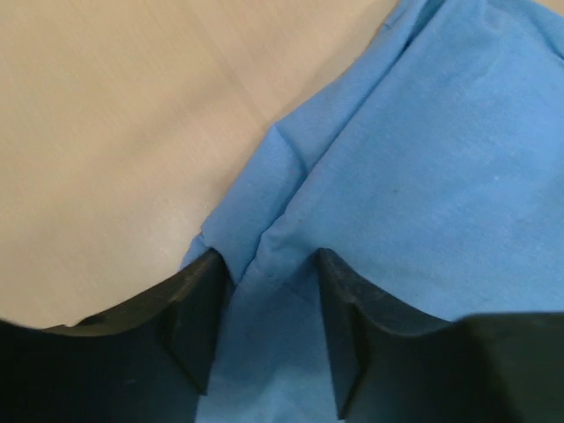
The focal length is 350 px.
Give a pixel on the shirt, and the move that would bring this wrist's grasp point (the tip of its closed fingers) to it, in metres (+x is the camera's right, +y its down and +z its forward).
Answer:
(423,159), offset (0.063, -0.040, -0.008)

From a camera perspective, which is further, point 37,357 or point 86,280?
point 86,280

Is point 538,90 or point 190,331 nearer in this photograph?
point 190,331

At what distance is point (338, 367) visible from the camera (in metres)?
0.095

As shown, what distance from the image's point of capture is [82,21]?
137 mm

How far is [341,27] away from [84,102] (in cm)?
11.1

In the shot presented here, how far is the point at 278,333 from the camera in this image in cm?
14.9

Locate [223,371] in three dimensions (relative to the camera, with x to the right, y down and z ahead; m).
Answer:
(-0.026, 0.065, 0.144)

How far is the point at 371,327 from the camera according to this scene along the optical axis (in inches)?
2.52

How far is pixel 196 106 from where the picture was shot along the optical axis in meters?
0.143

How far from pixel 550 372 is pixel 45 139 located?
0.576 feet

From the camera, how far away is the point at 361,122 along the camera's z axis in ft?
0.443

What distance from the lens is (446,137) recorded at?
140 mm

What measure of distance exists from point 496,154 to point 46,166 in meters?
0.189

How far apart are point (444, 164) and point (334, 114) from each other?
5.0 cm

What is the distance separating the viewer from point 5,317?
157 millimetres

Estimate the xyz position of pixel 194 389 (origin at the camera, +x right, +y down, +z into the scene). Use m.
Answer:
(-0.026, 0.050, 0.099)

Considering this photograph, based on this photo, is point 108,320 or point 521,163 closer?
point 108,320
